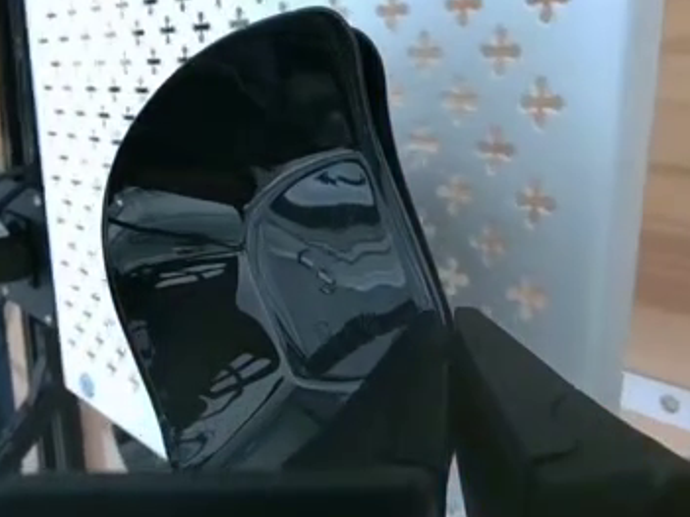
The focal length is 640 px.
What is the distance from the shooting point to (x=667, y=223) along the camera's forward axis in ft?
0.703

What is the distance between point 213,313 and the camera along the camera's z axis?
0.142 meters

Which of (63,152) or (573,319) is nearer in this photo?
(573,319)

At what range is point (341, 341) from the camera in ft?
0.412

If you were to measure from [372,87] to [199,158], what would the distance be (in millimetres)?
41

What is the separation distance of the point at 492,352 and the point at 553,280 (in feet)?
0.075

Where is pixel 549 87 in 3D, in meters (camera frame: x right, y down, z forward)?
(0.031, -0.026, 0.095)

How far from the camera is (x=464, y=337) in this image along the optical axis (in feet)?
0.301

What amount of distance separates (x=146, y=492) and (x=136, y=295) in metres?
0.117

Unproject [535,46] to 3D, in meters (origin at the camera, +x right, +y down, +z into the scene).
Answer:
(0.029, -0.033, 0.095)

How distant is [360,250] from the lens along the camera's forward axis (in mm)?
120

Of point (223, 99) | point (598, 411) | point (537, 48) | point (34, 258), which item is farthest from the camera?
point (34, 258)

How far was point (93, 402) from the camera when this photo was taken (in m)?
0.243

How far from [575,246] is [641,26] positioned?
3.4cm

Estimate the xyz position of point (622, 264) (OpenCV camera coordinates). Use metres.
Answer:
(0.043, 0.001, 0.097)

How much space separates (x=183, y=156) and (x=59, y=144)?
0.376 ft

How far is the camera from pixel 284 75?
118mm

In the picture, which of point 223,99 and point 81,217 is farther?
point 81,217

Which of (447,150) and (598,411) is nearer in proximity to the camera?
(598,411)

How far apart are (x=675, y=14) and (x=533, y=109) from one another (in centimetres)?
14.0

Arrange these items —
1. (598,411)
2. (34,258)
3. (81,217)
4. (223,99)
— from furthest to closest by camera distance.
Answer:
1. (34,258)
2. (81,217)
3. (223,99)
4. (598,411)

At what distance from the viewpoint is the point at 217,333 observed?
0.467 feet

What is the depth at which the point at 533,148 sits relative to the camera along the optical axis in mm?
99
